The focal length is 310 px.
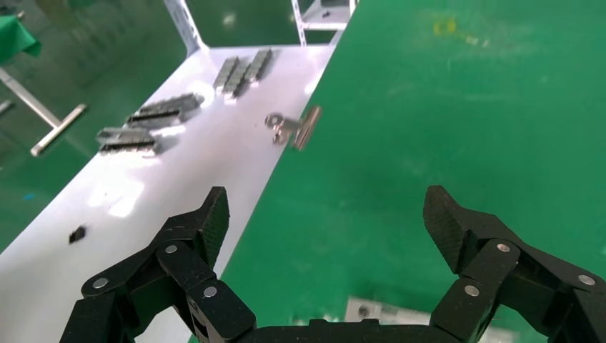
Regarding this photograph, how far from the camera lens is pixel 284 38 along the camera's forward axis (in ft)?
7.123

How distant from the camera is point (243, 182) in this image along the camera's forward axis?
19.36 inches

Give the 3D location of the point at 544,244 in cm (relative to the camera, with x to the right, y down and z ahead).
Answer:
(19.2, 5.5, 24.5)

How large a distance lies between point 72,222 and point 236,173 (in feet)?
0.967

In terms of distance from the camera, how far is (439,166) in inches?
12.18

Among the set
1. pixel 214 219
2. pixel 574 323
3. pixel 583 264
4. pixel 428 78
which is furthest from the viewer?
pixel 428 78

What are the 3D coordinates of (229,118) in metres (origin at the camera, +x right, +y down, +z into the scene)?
(-0.143, -0.108, 0.596)

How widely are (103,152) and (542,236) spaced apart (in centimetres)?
68.0

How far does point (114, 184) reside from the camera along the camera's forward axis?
0.553 m

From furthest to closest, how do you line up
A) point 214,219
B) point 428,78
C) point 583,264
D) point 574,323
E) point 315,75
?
point 315,75 → point 428,78 → point 583,264 → point 214,219 → point 574,323

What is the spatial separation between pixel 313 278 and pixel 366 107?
221mm

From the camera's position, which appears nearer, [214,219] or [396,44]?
[214,219]

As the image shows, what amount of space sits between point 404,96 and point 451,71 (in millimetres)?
76

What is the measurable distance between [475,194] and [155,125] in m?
0.578

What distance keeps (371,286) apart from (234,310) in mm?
191

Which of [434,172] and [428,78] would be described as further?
[428,78]

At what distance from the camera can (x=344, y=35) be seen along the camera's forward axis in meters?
0.496

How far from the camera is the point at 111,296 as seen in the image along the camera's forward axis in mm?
88

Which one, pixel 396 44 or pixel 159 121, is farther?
pixel 159 121

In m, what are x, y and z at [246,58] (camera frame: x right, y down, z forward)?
(-0.133, -0.269, 0.717)

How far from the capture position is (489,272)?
92 millimetres

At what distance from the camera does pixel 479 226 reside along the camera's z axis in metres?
0.119

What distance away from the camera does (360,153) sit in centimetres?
33.8
